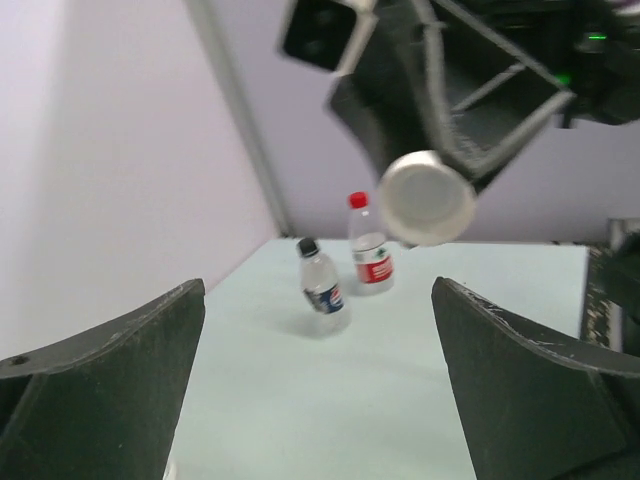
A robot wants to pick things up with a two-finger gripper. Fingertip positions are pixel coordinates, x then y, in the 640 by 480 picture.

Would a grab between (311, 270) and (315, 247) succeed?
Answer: Yes

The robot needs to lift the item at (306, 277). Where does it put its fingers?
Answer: [[297, 255], [331, 254]]

